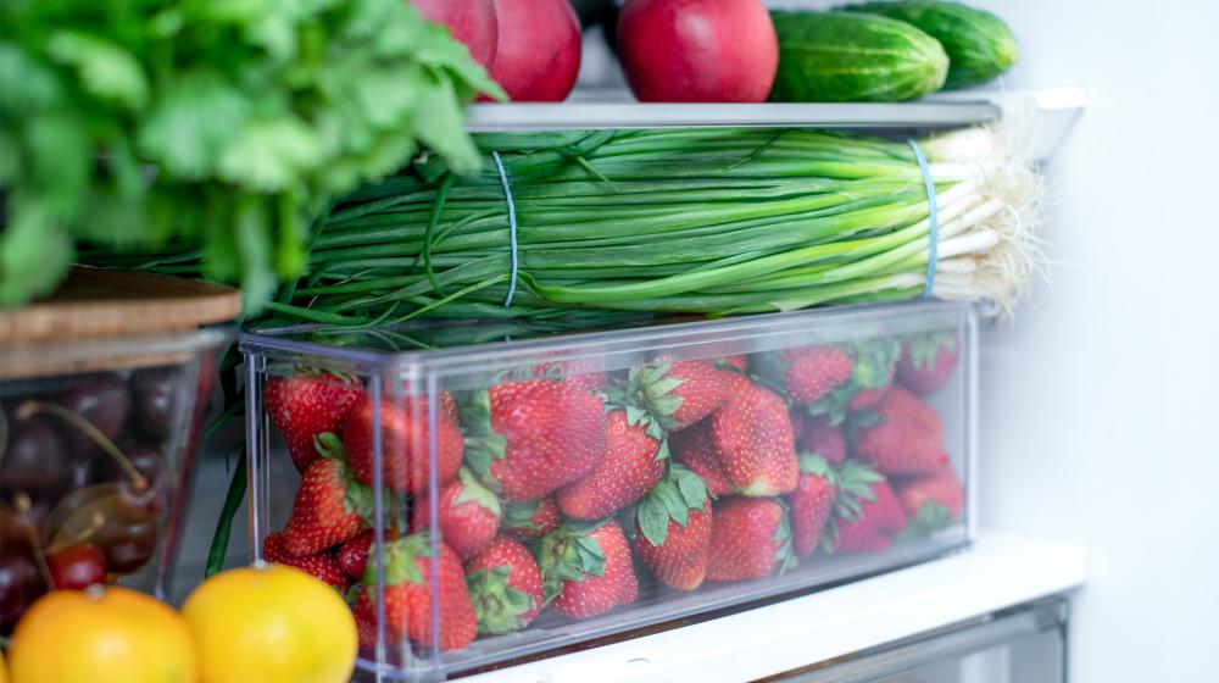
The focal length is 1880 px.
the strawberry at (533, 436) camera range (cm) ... 62
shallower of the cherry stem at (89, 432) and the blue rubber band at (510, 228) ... cherry stem
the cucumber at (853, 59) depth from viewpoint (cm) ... 73
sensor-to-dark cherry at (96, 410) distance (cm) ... 55
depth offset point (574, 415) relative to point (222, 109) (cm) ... 14
